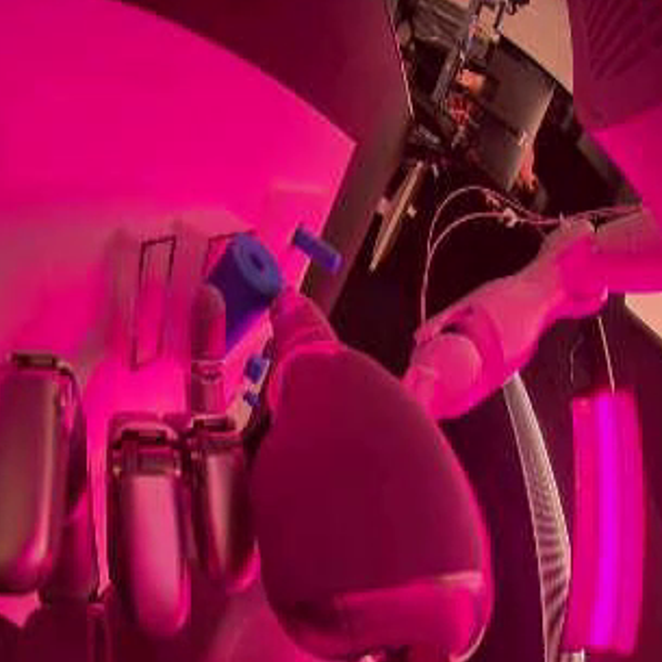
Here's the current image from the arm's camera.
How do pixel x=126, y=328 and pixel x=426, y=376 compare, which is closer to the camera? pixel x=126, y=328
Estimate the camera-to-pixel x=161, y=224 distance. 107 mm
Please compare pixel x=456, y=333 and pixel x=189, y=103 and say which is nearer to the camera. pixel x=189, y=103
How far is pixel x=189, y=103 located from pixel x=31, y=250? 74 mm
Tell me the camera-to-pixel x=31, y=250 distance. 57 mm
